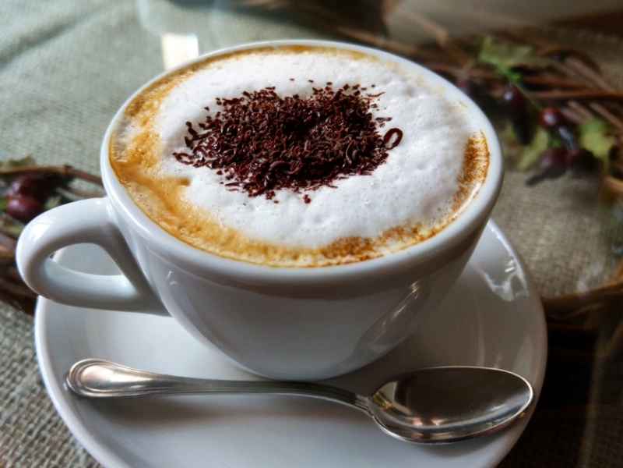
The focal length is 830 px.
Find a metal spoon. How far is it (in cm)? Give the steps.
Location: (390, 405)
Edges: (67, 378), (526, 405)
Apparent size = √((526 − 67)² + (405 − 378)²) = 460 px
Actual size ≈ 12.1 cm
Distance = focal length × actual size ÷ apparent size = 830 × 12.1 ÷ 460 = 21.8 cm
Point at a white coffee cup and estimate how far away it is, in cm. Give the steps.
Location: (258, 294)
Edges: (21, 271), (457, 274)
Apparent size = √((457 − 21)² + (274 − 271)²) = 436 px
Actual size ≈ 10.5 cm
Distance = focal length × actual size ÷ apparent size = 830 × 10.5 ÷ 436 = 20.0 cm
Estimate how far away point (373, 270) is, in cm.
18.5
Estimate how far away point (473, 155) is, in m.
0.217
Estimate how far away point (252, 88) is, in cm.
24.0
